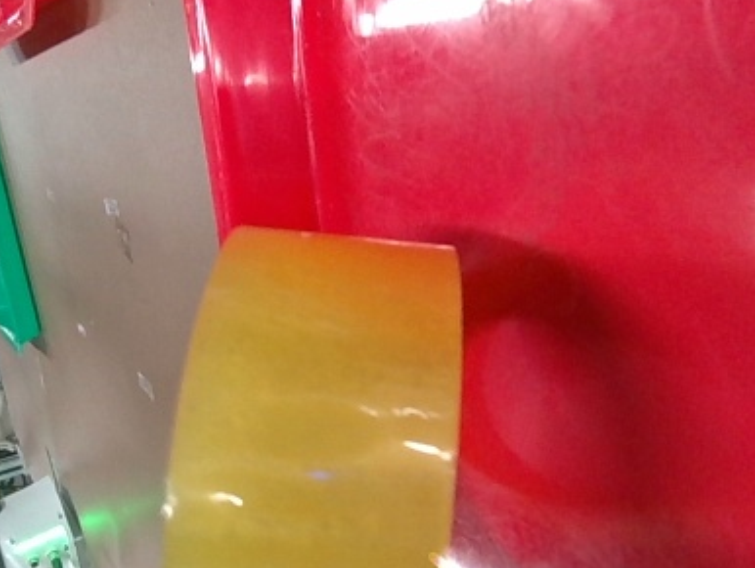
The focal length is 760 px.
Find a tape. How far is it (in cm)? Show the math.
Position in the image: (313, 469)
Edge pixels: (171, 457), (454, 493)
Span in the image = √((454 - 171)² + (493 - 457)²) = 285 px
Actual span ≈ 4.6 cm
Distance from the camera = focal length × actual span / span in the image = 760 × 4.6 / 285 = 12.3 cm
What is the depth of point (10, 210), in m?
0.939
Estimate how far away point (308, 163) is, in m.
0.256
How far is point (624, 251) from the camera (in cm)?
15.4
